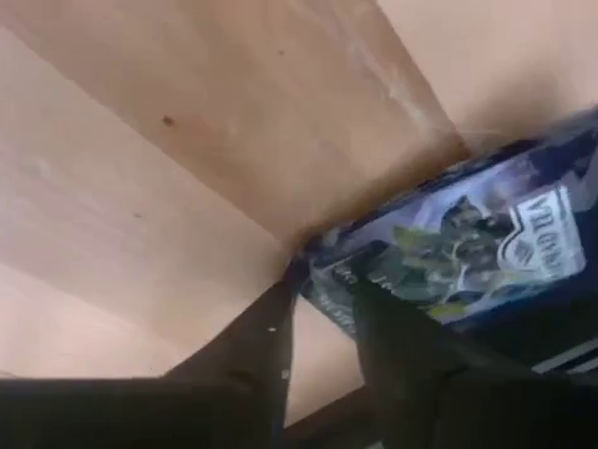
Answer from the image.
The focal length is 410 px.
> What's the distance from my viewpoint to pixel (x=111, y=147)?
6.3 cm
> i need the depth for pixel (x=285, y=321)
7.9 cm
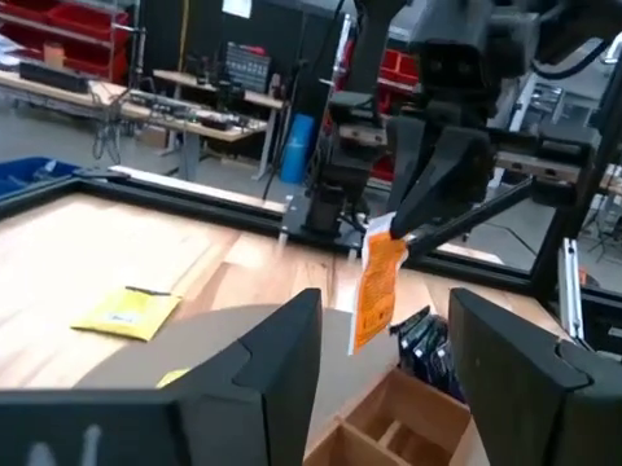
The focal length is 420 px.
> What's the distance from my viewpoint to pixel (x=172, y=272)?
48.1 cm
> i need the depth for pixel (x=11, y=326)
34.6 cm
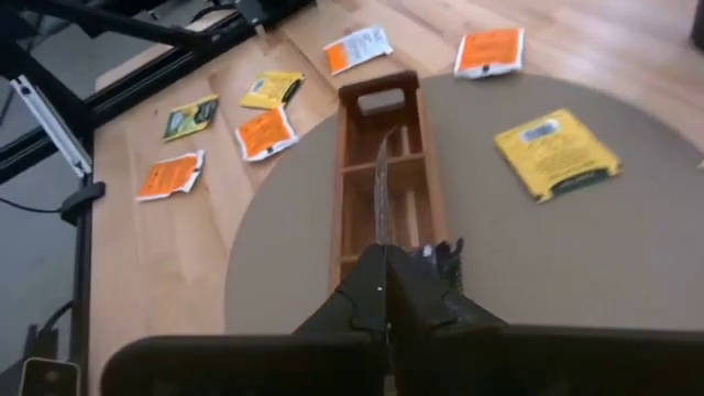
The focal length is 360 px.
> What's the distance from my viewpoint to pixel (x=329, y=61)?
46.3 cm
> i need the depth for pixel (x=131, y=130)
52.4 cm
